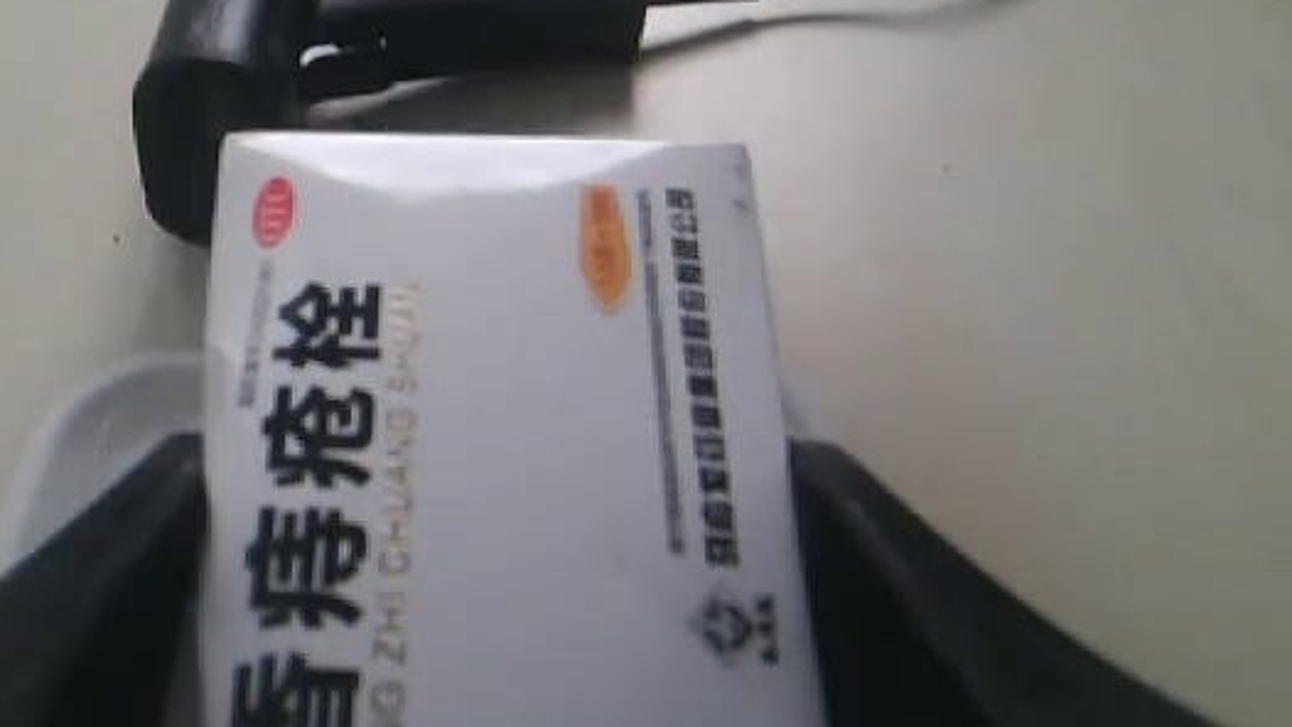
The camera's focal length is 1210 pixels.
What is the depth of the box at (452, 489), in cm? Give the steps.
True size ≈ 4.9 cm
Edges: (207, 489), (789, 489)
Apparent size = 789 - 207 = 582 px
Depth = focal length × true size / apparent size = 1210 × 4.9 / 582 = 10.2 cm
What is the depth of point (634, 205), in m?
0.114
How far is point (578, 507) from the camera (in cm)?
9.9
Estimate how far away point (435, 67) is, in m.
0.380
